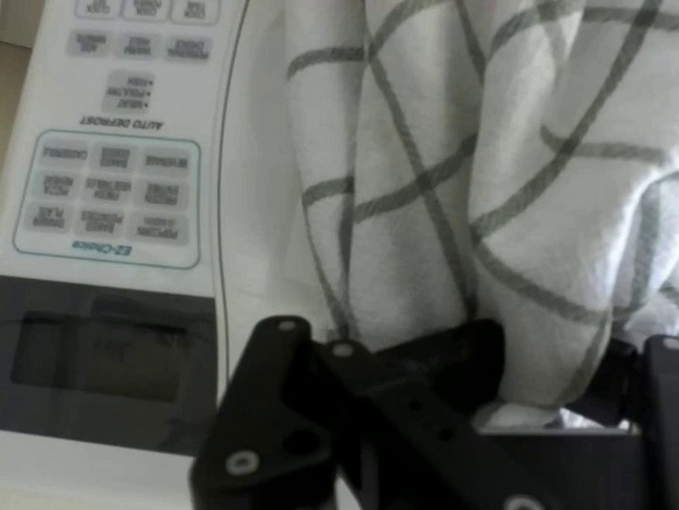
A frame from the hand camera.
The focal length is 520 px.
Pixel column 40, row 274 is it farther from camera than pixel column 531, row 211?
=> Yes
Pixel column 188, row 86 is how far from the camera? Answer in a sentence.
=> Seen from the camera, pixel column 188, row 86 lies at a depth of 0.186 metres.
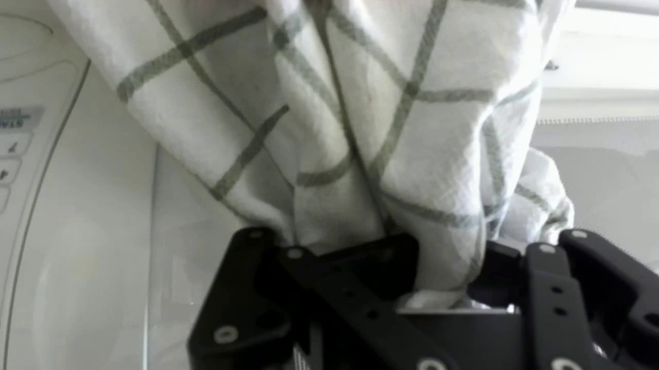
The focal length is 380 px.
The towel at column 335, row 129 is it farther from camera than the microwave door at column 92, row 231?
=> No
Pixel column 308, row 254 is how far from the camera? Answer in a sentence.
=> Seen from the camera, pixel column 308, row 254 lies at a depth of 0.115 metres.
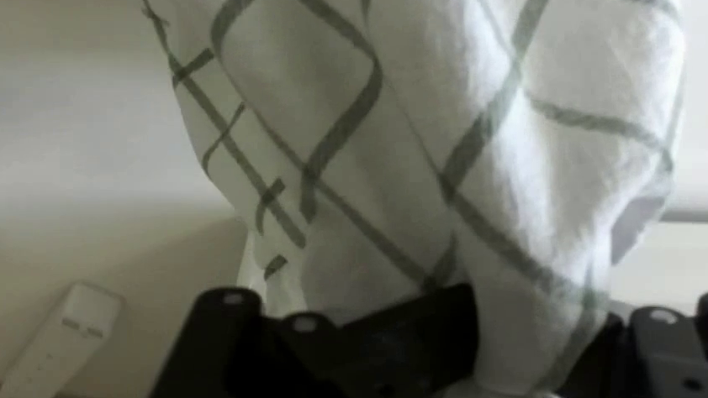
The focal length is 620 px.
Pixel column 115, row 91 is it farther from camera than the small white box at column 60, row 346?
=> No
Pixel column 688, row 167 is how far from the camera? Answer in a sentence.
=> Seen from the camera, pixel column 688, row 167 lies at a depth of 0.361 metres.
